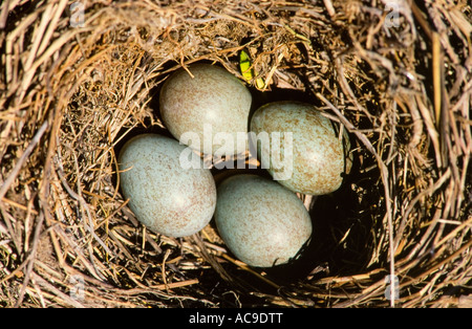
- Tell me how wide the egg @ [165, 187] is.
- Approximately 2.1 cm.
